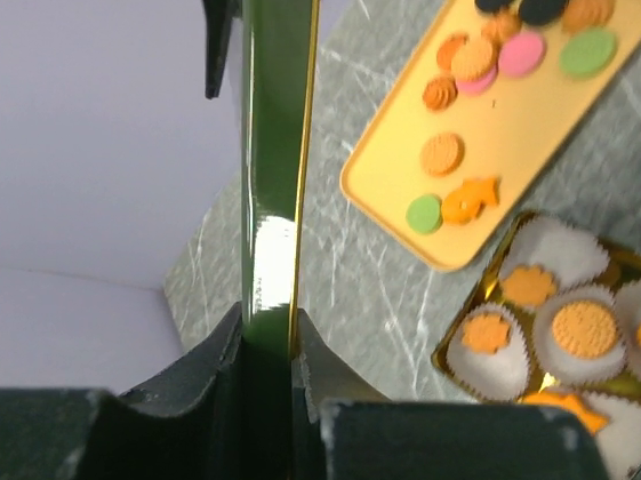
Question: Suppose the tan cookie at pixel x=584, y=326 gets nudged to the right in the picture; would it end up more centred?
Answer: No.

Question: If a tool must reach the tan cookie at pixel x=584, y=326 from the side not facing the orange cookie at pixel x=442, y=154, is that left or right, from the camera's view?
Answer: Right.

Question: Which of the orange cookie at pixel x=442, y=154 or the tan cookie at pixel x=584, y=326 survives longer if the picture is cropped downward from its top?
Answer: The tan cookie.

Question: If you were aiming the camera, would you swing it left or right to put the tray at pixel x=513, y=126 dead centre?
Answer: Right.

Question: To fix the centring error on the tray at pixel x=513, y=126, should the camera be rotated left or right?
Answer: Right.

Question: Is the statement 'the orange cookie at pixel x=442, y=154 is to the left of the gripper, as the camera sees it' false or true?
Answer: False.

